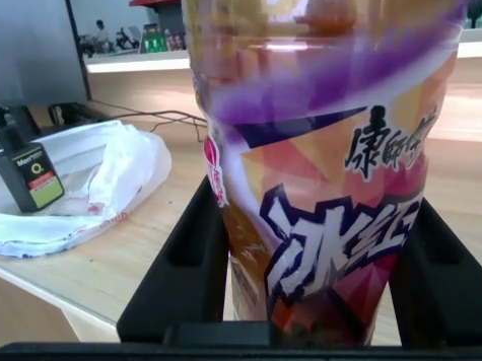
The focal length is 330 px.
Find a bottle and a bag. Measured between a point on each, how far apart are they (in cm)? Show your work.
Bottle: pixel (21, 162), depth: about 48.4 cm
Bag: pixel (121, 174), depth: about 44.1 cm
Offset in the image plane: about 17.1 cm
Depth offset = 48.4 - 44.1 = 4.3 cm
Distance = sqrt(offset in the image plane^2 + depth offset^2) = sqrt(17.1^2 + 4.3^2) = 17.6 cm
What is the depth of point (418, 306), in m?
0.08
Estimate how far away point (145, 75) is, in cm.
81.6
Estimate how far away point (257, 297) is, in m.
0.09
